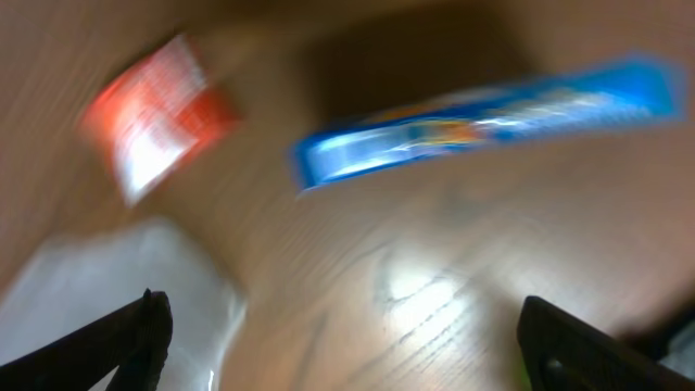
the thin blue packet at (611,98) in-plane end effector correction: Right by 122 mm, up by 45 mm.
remaining fingertip advance to the thin blue packet at (611,98): 93 mm.
